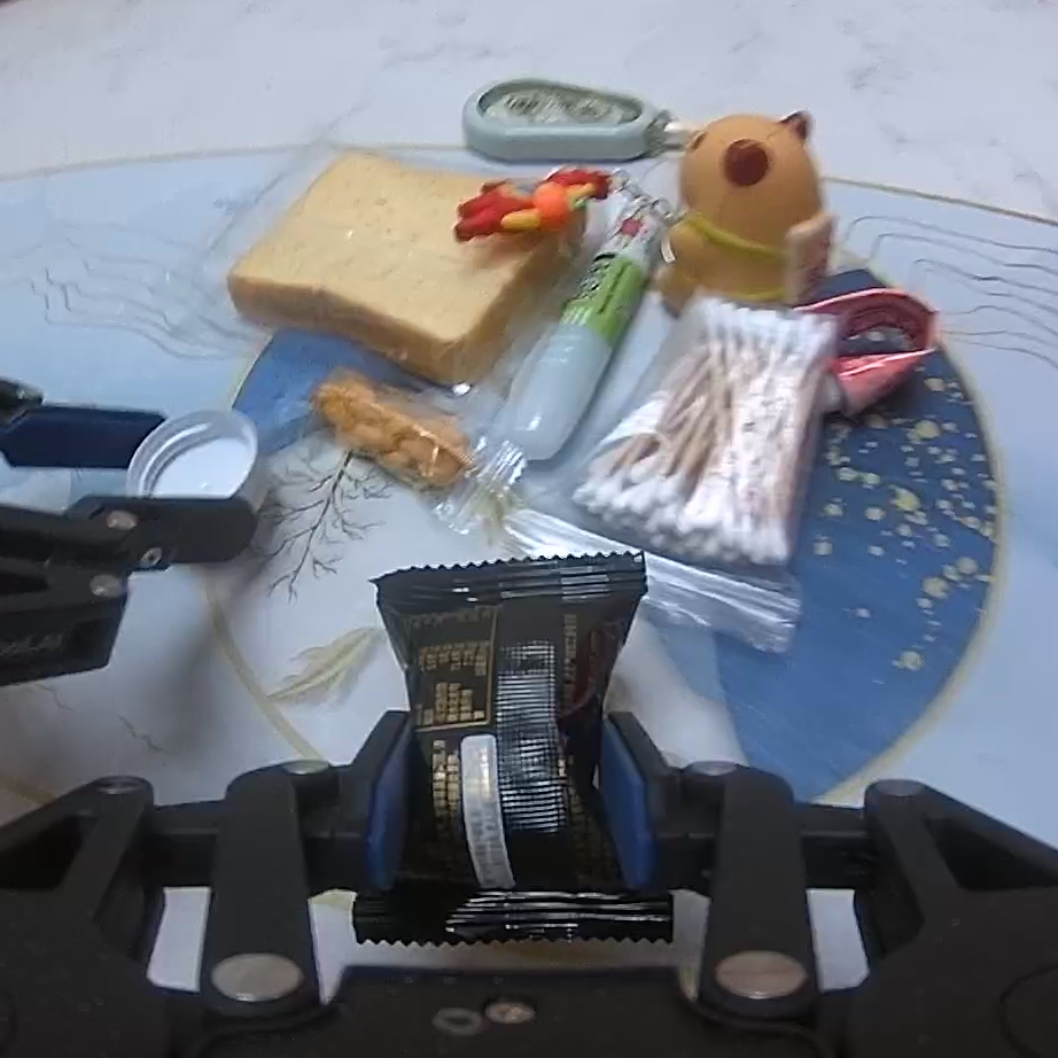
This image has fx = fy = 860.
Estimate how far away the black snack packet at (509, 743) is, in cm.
14.3
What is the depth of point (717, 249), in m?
0.221
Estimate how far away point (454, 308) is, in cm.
24.9
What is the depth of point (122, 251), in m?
0.326
